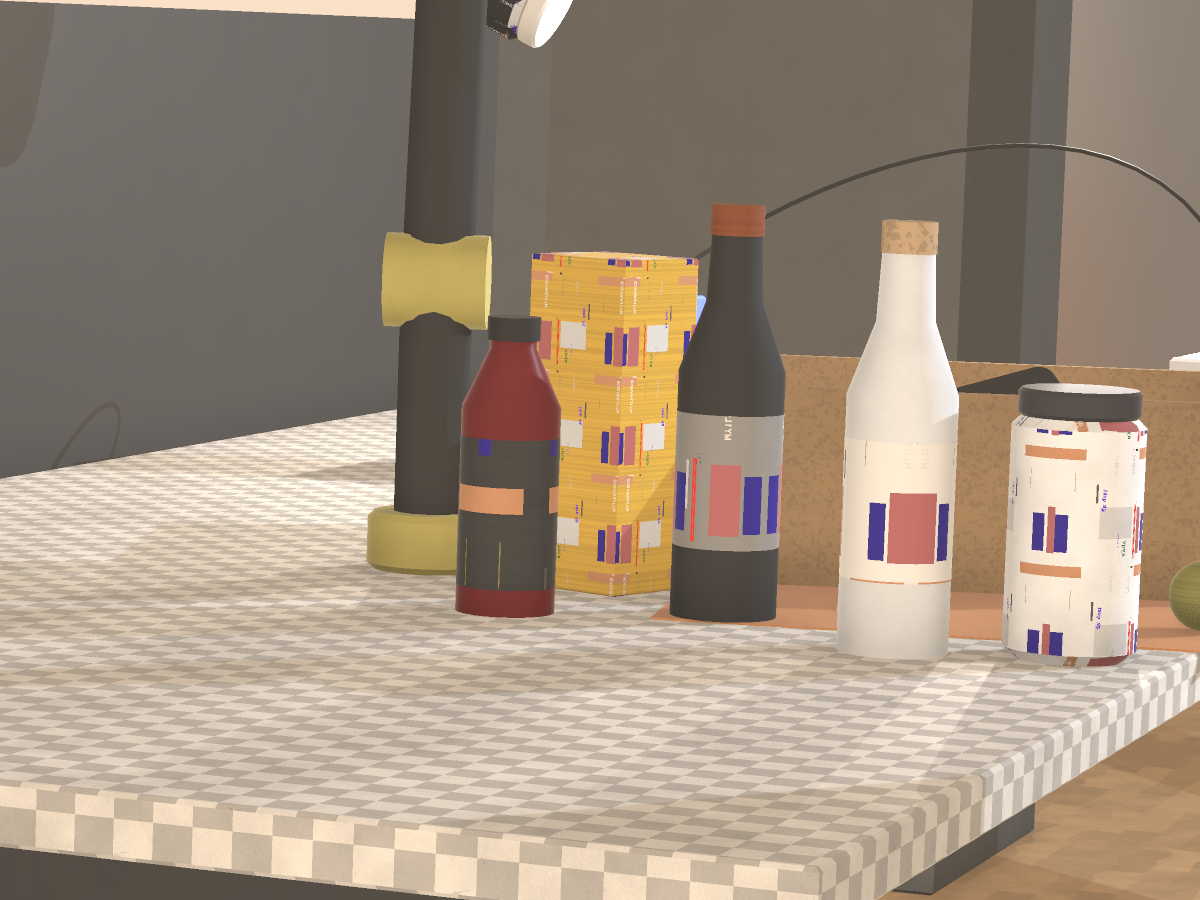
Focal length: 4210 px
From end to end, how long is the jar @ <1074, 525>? about 0.5 ft
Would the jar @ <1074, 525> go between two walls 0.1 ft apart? no
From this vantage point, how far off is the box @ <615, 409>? about 8.0 ft
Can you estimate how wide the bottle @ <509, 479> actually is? about 0.2 ft
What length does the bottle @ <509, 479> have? about 0.5 ft
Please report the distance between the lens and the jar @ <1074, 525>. about 7.3 ft
